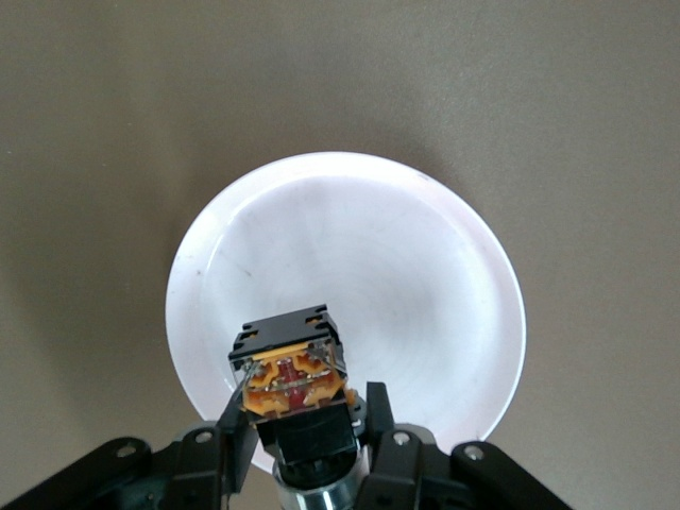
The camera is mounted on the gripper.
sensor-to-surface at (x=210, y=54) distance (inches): 8
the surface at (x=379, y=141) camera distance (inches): 8
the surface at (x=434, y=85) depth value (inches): 8
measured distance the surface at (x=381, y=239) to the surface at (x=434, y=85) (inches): 3
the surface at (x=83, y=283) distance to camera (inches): 10
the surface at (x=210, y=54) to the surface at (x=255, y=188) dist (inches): 3
